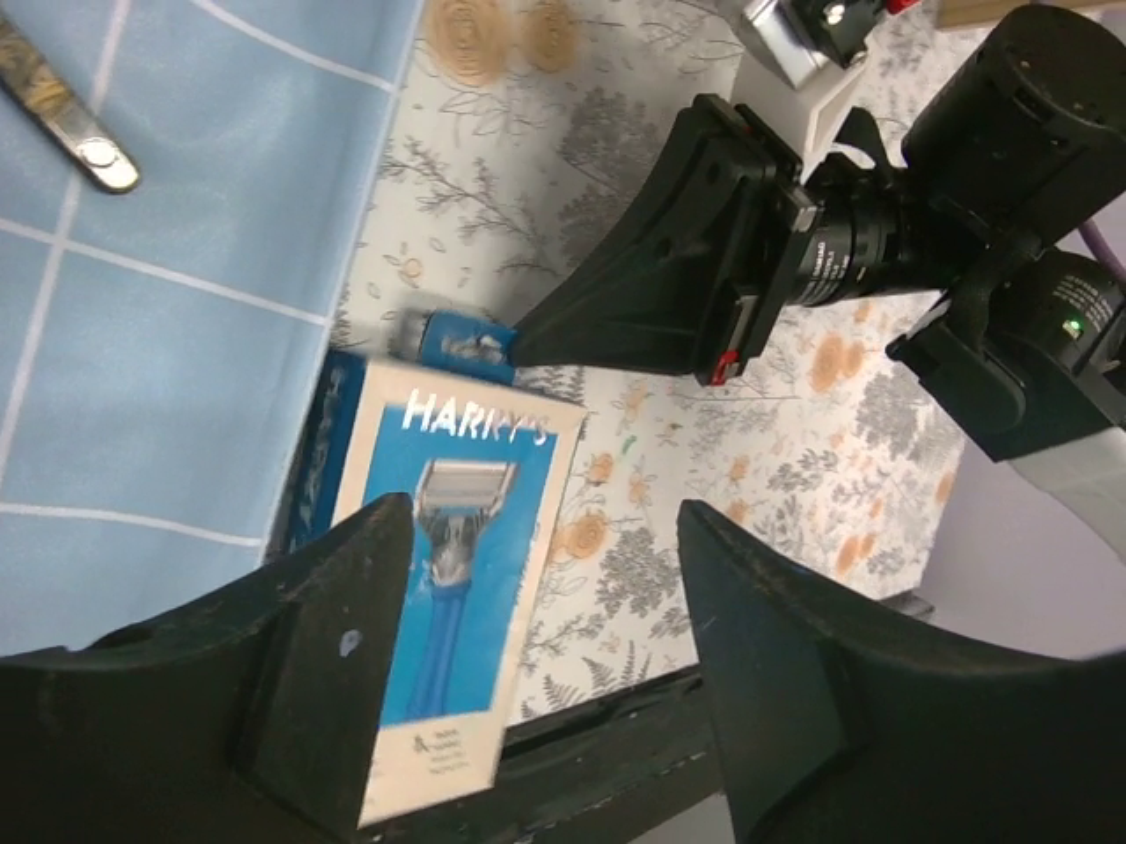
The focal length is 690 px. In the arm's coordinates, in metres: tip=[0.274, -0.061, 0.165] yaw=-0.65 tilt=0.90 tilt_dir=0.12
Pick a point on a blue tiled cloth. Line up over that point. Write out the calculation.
Blue tiled cloth: at (166, 308)
Where the gripper would land: (299, 396)
Gap right in the image ≈ -0.035 m
Gap up in the image ≈ 0.033 m
Image right, in the arm's axes = (cos(yaw), sin(yaw)) = (cos(-0.65), sin(-0.65)) = (0.796, -0.605)
Image up, in the arm's axes = (-sin(yaw), cos(yaw)) = (0.605, 0.796)
Move = gap right × image right + gap up × image up = -0.035 × (0.796, -0.605) + 0.033 × (0.605, 0.796) = (-0.008, 0.047) m
New position = tip + move = (0.274, -0.061) + (-0.008, 0.047) = (0.266, -0.014) m
Distance to move = √((-0.008)² + 0.047²) = 0.048 m
Lined up to begin with (within 0.02 m)? 0.048 ≥ 0.02, so no
